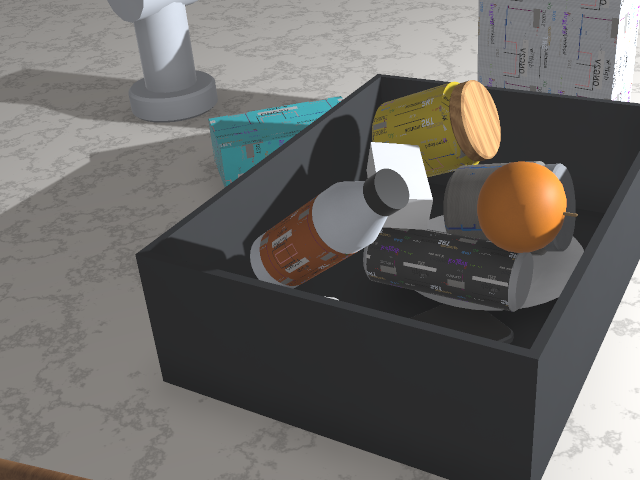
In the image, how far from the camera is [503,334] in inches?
26.82

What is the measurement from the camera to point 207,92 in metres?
1.171

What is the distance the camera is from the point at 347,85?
4.041ft

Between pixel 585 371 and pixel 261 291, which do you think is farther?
pixel 585 371

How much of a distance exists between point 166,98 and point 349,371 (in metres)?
0.681

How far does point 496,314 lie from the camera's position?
71.9 cm

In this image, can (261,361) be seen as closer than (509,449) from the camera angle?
No

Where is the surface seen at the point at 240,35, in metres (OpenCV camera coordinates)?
(-0.140, -0.359, 1.489)

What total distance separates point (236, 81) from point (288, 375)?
2.524 ft

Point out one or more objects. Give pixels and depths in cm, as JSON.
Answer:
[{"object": "block", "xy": [414, 177], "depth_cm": 72.6}, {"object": "can", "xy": [450, 267], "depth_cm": 68.2}]

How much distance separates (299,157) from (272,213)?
0.062m

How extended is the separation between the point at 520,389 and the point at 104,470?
0.299m

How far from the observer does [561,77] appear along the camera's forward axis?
3.093ft

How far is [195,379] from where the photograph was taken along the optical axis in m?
0.659

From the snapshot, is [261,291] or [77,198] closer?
[261,291]

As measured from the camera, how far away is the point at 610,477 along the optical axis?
1.835 feet

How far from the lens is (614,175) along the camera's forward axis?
0.826 m

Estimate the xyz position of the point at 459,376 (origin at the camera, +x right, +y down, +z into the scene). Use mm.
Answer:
(85, 84, 519)
